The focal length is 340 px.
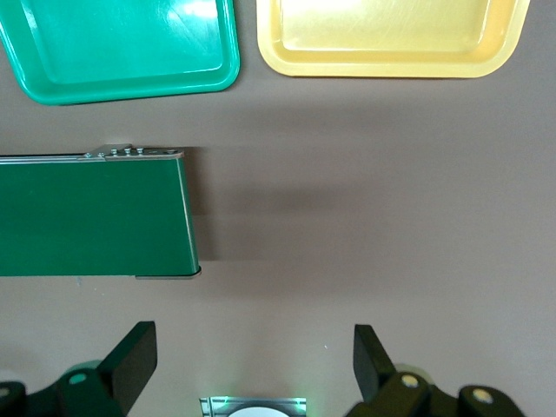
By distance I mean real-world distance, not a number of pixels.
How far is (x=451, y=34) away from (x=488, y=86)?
0.247ft

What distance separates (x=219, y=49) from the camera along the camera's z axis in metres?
0.374

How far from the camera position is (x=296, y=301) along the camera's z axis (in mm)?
519

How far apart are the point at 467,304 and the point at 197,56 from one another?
0.512 metres

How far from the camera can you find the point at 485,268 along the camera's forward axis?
481 mm

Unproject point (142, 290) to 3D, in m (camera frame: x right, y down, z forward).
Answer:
(-0.214, 0.126, 0.522)

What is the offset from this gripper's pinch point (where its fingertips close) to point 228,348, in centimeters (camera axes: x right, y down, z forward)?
(-7.7, 17.5, 40.3)

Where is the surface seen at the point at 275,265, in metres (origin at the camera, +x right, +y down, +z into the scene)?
(-0.006, 0.081, 0.492)

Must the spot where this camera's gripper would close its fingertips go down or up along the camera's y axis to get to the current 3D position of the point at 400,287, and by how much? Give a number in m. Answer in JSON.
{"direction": "down", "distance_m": 0.057}

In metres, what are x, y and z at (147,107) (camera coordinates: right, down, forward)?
(-0.161, -0.124, 0.405)

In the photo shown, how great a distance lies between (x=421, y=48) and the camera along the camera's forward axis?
0.366 m

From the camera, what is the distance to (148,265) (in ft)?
1.370

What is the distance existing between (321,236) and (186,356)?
327 millimetres

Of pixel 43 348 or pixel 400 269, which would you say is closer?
pixel 400 269

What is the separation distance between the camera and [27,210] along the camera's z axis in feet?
1.280

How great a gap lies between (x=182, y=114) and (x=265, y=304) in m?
0.303

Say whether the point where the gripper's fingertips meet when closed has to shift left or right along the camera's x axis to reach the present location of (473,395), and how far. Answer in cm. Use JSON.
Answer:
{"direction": "right", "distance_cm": 6.6}

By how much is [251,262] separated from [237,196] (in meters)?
0.105

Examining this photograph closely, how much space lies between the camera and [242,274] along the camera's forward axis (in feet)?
1.644

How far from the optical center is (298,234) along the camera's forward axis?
0.469 metres

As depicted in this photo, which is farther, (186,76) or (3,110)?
(3,110)

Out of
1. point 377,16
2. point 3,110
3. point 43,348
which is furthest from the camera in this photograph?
point 43,348

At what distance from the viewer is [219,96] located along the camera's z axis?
397 millimetres

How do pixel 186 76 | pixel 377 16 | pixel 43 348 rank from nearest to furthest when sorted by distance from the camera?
pixel 377 16 → pixel 186 76 → pixel 43 348

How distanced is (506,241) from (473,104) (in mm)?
203

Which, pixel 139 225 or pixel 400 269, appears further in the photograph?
pixel 400 269

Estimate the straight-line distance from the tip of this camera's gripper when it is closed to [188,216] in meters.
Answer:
0.255
